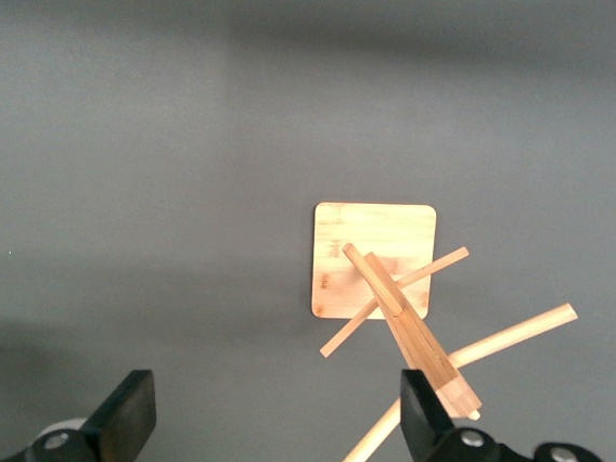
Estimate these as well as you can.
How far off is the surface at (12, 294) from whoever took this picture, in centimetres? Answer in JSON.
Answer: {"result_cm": 58.1}
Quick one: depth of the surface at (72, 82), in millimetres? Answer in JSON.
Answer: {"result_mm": 541}
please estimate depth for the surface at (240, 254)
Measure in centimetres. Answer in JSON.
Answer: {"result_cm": 58.0}
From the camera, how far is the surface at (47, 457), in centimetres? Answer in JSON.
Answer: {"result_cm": 9.7}
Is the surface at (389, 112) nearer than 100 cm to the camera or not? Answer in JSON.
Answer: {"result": true}
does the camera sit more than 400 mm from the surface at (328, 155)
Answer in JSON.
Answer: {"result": true}
